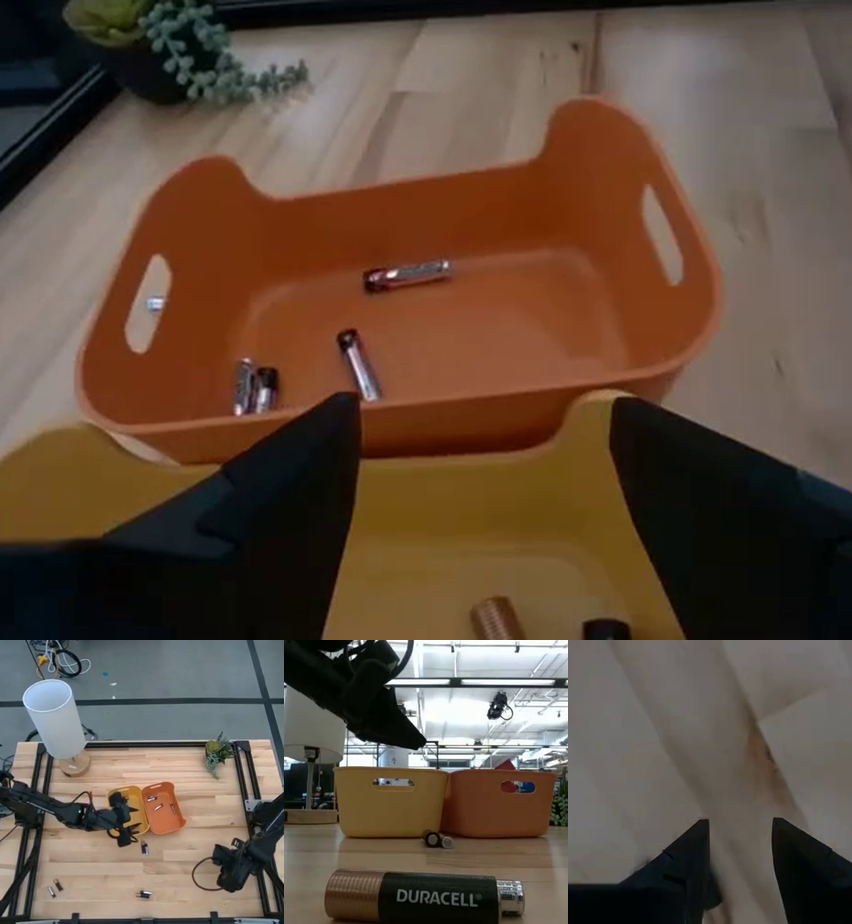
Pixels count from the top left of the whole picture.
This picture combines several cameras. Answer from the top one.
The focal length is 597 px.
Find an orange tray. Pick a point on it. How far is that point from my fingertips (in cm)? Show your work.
Where the fingertips would meet: pixel (485, 418), depth: about 11.0 cm
Orange tray: pixel (482, 328), depth: about 27.4 cm
Ahead = object depth - fingertip depth = 27.4 - 11.0 = 16.4 cm
Right of the fingertips: about 1.4 cm
Down from the fingertips: about -1.3 cm
Straight-line distance = sqrt(ahead^2 + right^2 + down^2) = sqrt(16.4^2 + 1.4^2 + (-1.3)^2) = 16.5 cm
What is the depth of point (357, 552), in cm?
21.3
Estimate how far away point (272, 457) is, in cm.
7.8
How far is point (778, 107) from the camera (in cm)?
35.1
